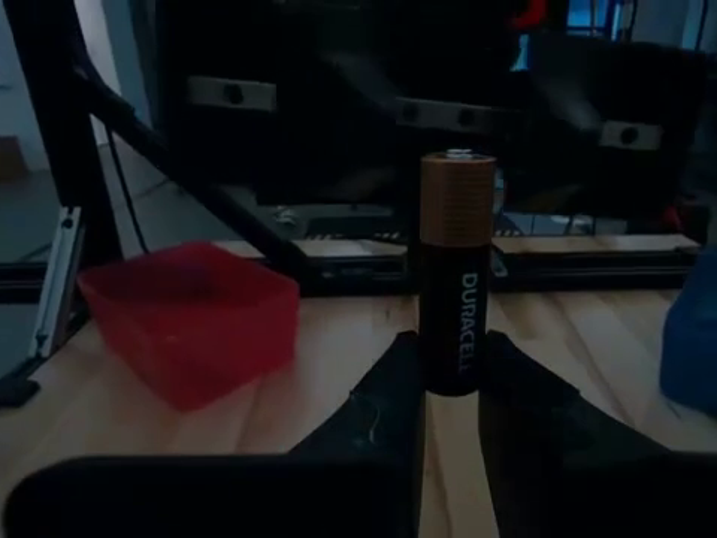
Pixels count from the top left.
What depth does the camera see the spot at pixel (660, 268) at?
Approximately 54.5 cm.
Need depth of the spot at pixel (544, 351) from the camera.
Approximately 42.7 cm.
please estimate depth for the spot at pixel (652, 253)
Approximately 59.3 cm.
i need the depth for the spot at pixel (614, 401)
Approximately 36.1 cm.
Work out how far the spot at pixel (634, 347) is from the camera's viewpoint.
Approximately 42.6 cm.
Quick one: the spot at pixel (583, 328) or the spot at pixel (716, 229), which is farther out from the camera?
The spot at pixel (716, 229).
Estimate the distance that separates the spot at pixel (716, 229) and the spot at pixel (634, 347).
Approximately 336.2 cm.
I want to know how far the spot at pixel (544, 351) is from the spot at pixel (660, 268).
Approximately 23.7 cm.
